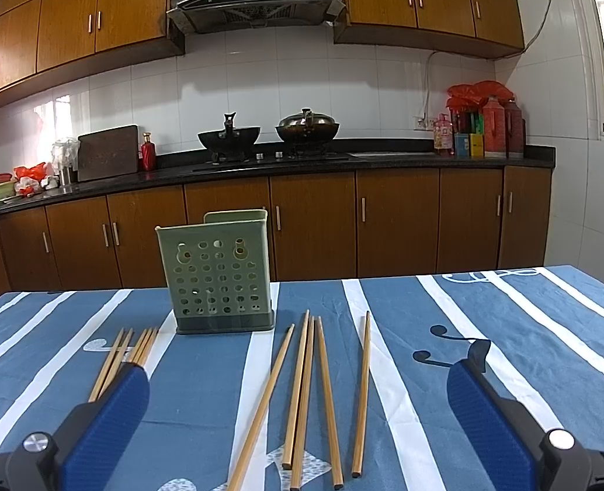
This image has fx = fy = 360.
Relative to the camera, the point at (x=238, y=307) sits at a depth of 0.436 metres.
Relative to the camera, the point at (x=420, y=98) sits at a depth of 2.022 metres.
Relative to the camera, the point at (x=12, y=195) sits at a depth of 1.715 metres.
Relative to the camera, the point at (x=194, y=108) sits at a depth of 1.927 metres.
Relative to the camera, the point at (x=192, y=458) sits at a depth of 0.238 metres.
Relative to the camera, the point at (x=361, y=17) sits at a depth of 1.542 metres.
